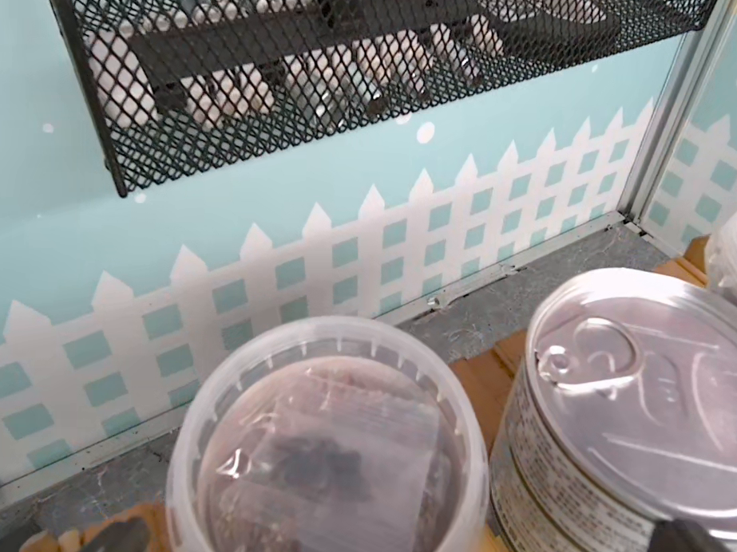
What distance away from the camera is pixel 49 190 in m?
0.361

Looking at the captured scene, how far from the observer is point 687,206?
0.734 metres

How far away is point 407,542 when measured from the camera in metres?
0.114

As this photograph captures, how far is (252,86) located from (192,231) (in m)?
0.230

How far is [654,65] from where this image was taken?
647 millimetres

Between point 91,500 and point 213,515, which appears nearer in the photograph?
point 213,515

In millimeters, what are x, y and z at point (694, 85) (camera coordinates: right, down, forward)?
(419, -230, 662)

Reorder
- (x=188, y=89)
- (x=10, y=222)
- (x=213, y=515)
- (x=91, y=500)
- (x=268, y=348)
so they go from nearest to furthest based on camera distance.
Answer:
(x=213, y=515), (x=268, y=348), (x=188, y=89), (x=10, y=222), (x=91, y=500)

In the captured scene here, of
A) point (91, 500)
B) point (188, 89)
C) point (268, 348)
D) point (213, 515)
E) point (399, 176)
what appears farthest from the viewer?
point (399, 176)

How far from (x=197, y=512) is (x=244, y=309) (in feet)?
1.357

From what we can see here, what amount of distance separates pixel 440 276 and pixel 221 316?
0.279 metres

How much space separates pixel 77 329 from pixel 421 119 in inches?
13.36

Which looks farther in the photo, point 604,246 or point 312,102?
point 604,246

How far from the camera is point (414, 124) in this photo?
499mm

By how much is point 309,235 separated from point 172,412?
213 millimetres

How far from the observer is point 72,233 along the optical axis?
38.8cm

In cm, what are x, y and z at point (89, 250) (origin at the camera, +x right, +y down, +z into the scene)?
(-20.4, -1.8, 40.1)

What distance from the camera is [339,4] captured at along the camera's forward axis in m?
0.264

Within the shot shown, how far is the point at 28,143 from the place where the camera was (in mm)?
339

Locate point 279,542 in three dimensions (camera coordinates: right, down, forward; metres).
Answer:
(-0.018, 0.052, 0.114)

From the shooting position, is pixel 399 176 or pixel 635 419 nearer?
pixel 635 419

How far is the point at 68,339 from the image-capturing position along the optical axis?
0.436 m

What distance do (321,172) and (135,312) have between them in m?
0.191
